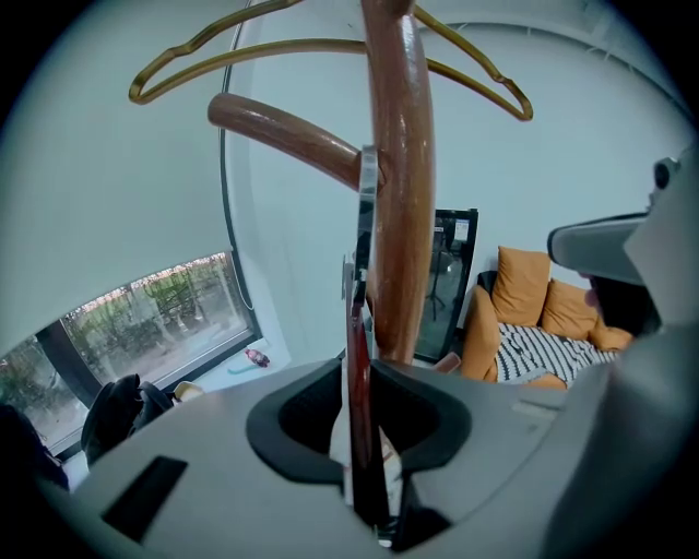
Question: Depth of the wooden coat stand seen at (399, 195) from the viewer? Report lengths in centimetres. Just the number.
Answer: 8

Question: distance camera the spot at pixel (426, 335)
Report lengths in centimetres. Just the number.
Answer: 108

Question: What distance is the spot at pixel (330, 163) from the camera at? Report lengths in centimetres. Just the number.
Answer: 7

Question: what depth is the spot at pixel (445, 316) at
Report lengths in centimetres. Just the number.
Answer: 96

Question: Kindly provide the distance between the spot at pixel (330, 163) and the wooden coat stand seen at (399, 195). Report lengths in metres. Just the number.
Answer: 0.04

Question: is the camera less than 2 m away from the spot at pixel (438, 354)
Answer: Yes.

